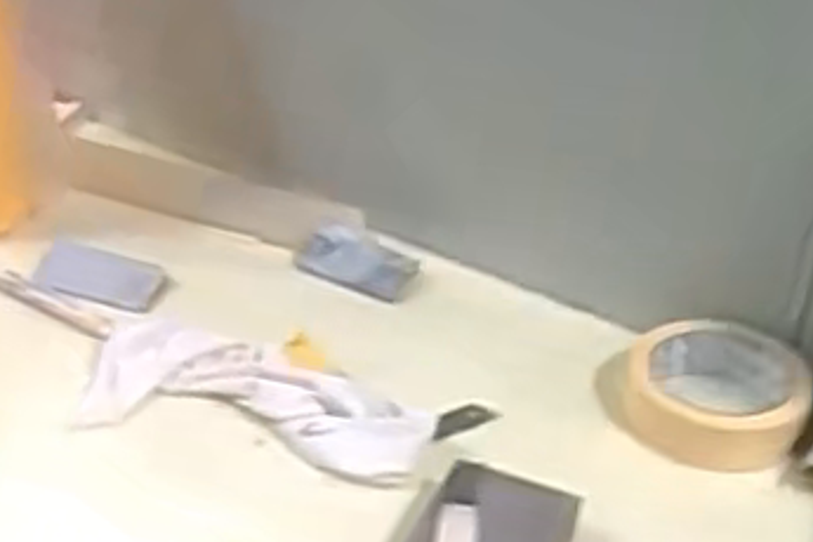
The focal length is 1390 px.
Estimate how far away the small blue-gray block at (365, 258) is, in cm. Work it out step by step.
Edges: (304, 239), (416, 283)
Physical size ≈ 7.7 cm
Size in the image = √((416 - 304)² + (283 - 239)²) = 120 px
Depth = focal length × physical size / size in the image = 1390 × 7.7 / 120 = 89.2 cm
